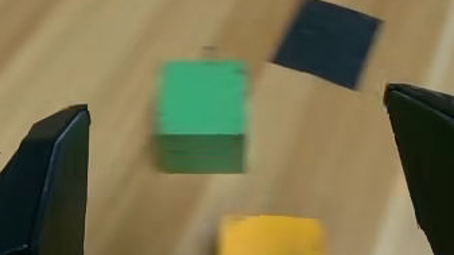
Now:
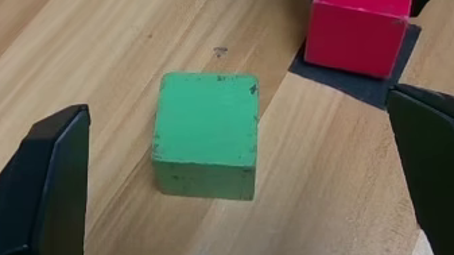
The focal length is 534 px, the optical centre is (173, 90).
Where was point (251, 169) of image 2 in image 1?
[243, 139]
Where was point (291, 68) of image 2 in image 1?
[272, 59]
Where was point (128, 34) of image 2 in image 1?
[124, 37]
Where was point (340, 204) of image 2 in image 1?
[323, 171]
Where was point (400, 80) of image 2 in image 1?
[369, 65]
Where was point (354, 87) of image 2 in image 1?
[329, 72]
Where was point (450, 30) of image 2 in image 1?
[409, 21]
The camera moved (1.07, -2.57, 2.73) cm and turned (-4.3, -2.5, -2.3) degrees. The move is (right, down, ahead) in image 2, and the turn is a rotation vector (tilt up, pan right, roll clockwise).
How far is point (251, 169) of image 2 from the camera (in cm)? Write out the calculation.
Match in image 1: (243, 139)
Lens distortion: small
With the camera's turn undone = (243, 139) rotated by (4.3, 2.5, 2.3) degrees = (265, 102)
Disparity in y = 102 - 169 = -67 px
Pixels from centre = 102 - 90 = 12 px
Depth = (focal length · move down - pixels from centre · move ahead) / disparity = (534 · (-2.57) - 12 · 2.73) / (-67) = (-1372.38 - 32.76) / (-67) = -1405.14 / (-67) = 21.0 cm
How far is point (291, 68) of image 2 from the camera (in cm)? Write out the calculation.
Match in image 1: (272, 59)
Lens distortion: small
With the camera's turn undone = (272, 59) rotated by (4.3, 2.5, 2.3) degrees = (299, 23)
Disparity in y = 23 - 68 = -45 px
Pixels from centre = 23 - 90 = -67 px
Depth = (focal length · move down - pixels from centre · move ahead) / disparity = (534 · (-2.57) - (-67) · 2.73) / (-45) = (-1372.38 - (-182.91)) / (-45) = -1189.47 / (-45) = 26.4 cm
